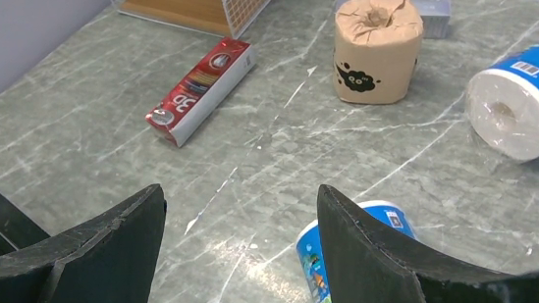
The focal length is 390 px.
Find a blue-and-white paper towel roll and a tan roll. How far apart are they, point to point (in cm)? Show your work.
Blue-and-white paper towel roll: pixel (512, 102), depth ≈ 40.7 cm
Tan roll: pixel (379, 30), depth ≈ 46.6 cm
Gap across the image ≈ 15.5 cm
Depth gap = 46.6 − 40.7 = 5.9 cm
Straight-line distance = √(gap across the image² + depth gap²) = √(15.5² + 5.9²) = 16.6 cm
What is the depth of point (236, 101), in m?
0.598
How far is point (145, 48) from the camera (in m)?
0.719
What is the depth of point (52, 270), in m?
0.069
